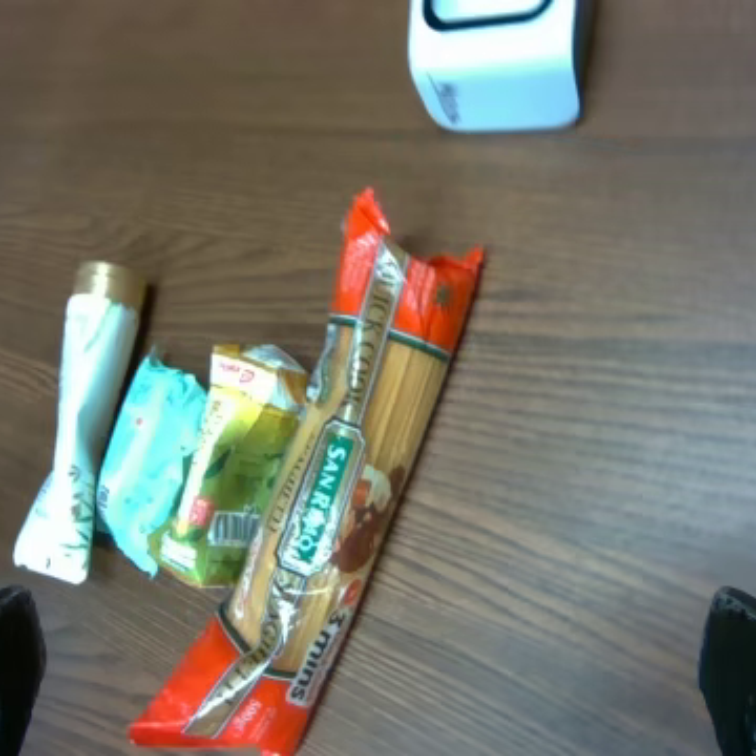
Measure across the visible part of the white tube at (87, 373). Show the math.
Physical size ≈ 21.0 cm
Edges: (48, 573), (110, 264)
Size in the image = √((110 - 48)² + (573 - 264)²) = 315 px
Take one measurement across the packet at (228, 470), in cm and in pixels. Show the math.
Physical size ≈ 13.8 cm
Edges: (192, 584), (269, 345)
Size in the image = √((269 - 192)² + (584 - 345)²) = 251 px
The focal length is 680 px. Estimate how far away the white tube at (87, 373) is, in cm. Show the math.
Depth = focal length · physical size / size in the image = 680 · 21.0 / 315 = 45.3 cm
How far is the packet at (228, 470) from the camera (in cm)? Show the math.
Depth = focal length · physical size / size in the image = 680 · 13.8 / 251 = 37.4 cm
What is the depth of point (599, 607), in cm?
32.0
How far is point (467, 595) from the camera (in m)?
0.349
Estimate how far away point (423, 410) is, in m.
0.362
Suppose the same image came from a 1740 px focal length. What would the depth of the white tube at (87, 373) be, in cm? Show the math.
Depth = focal length · physical size / size in the image = 1740 · 21.0 / 315 = 116.0 cm
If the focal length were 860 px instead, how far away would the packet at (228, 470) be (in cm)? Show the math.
Depth = focal length · physical size / size in the image = 860 · 13.8 / 251 = 47.3 cm
